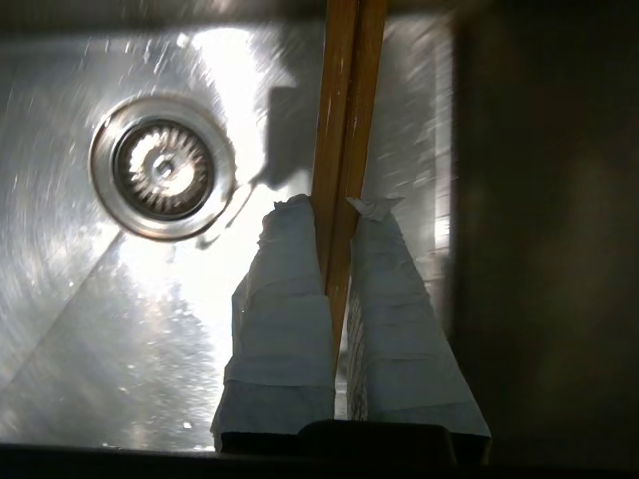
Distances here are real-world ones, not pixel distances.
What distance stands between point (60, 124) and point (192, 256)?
14.9cm

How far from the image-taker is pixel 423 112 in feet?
1.18

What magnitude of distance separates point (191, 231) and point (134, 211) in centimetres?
4.9

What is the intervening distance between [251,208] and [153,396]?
191 mm

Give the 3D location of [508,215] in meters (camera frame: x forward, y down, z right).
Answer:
(0.306, -0.017, 0.130)

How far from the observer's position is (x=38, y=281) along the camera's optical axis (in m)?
0.35

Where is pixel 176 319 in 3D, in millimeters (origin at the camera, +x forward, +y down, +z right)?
(369, 70, -126)

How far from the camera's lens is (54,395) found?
36.6cm

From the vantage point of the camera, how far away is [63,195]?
340 mm

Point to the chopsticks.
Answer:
[346,100]

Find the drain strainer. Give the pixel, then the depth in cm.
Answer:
(164, 167), 34.6 cm

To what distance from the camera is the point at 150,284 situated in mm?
362

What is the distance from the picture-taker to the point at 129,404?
372 mm

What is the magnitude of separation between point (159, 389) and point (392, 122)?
307 mm

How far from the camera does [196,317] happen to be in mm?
371

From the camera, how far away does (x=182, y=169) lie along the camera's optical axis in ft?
1.14
